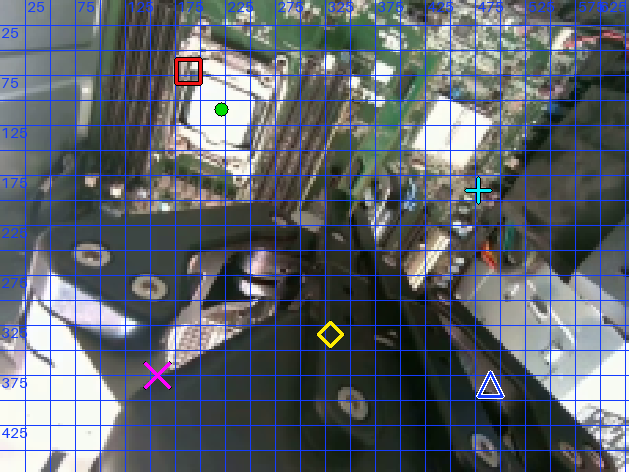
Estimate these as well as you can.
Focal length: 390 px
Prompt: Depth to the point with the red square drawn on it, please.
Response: about 26.9cm

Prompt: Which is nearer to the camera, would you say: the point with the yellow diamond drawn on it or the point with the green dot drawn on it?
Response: the point with the yellow diamond drawn on it

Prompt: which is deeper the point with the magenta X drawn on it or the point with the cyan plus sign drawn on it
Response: the point with the cyan plus sign drawn on it

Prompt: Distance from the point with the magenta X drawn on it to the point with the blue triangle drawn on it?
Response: about 8.2cm

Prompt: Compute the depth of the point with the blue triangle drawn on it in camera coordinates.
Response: about 10.1cm

